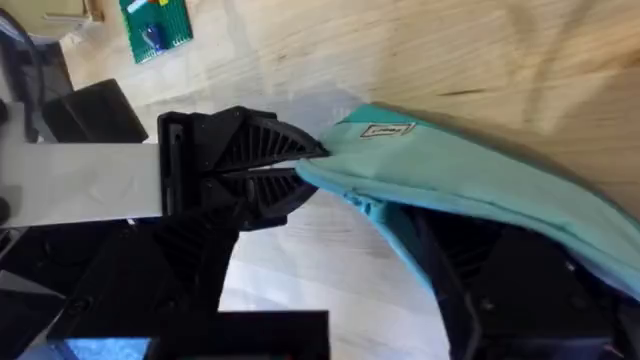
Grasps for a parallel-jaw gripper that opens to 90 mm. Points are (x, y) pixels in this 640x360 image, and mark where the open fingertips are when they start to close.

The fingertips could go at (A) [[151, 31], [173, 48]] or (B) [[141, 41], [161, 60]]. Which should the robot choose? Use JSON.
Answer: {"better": "A", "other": "misses"}

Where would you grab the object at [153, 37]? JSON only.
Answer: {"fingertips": [[154, 20], [168, 58]]}

